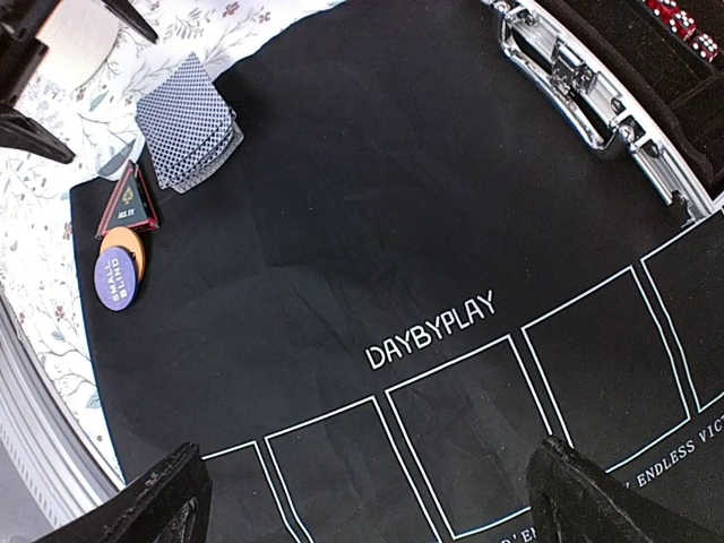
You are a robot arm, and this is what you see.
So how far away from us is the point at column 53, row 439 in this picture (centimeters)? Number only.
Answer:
26.8
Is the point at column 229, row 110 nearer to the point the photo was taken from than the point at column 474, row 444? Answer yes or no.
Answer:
No
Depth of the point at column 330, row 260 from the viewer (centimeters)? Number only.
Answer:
20.9
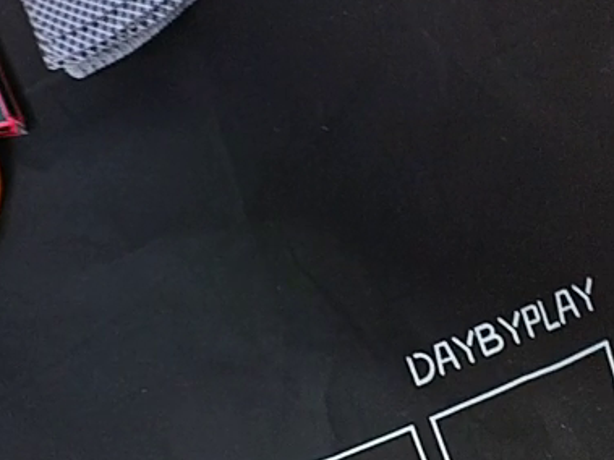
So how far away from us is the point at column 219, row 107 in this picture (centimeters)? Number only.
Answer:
19.6
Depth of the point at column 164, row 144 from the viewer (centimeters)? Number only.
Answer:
19.7
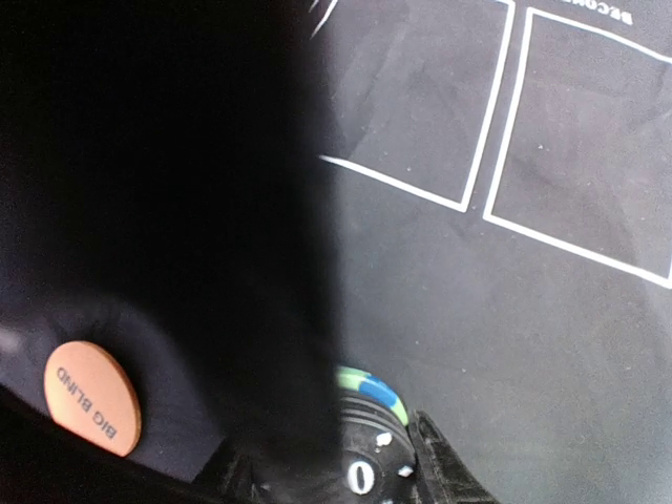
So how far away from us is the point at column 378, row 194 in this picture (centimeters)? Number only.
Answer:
10.9
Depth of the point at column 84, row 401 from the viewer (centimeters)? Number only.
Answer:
10.5
